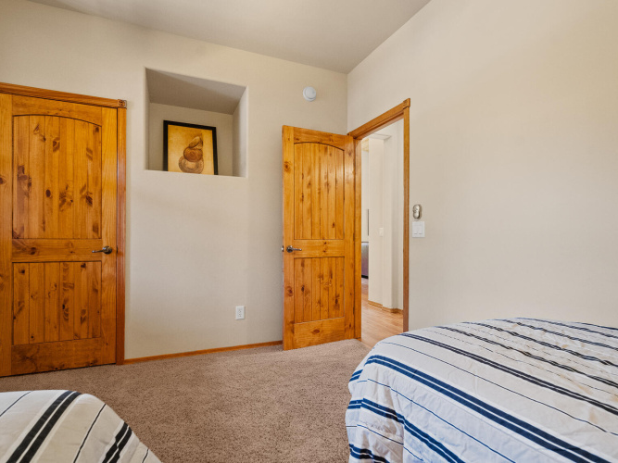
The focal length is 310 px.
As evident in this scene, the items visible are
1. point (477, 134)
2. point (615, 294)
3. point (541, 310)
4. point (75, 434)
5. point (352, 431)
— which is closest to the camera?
point (75, 434)

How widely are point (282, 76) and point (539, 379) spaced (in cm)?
310

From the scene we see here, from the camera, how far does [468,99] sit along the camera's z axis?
206cm

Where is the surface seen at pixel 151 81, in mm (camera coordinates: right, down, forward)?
(-1457, -1386, 2793)

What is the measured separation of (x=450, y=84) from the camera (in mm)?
2186

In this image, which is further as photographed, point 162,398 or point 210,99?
point 210,99

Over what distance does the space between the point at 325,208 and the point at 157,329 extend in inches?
73.9

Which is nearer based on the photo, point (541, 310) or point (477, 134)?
point (541, 310)

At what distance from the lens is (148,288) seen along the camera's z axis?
8.39 ft

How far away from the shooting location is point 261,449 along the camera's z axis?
4.85 feet

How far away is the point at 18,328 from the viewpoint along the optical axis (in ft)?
7.25

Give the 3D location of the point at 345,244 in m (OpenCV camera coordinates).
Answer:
(0.36, 0.14, 3.22)

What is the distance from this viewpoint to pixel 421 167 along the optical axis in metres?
2.42

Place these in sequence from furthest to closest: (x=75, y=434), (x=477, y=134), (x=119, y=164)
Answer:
1. (x=119, y=164)
2. (x=477, y=134)
3. (x=75, y=434)

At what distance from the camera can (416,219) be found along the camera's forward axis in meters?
2.45

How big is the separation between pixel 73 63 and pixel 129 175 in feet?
3.12

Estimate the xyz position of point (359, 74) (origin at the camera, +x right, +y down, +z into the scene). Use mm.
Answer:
(502, -1608, 3205)

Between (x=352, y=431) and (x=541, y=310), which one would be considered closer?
(x=352, y=431)

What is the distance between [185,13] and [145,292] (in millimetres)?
2271

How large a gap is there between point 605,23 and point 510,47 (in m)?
0.42

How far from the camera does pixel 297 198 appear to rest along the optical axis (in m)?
2.95

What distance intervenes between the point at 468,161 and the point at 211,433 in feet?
7.21

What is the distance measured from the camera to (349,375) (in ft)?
7.61
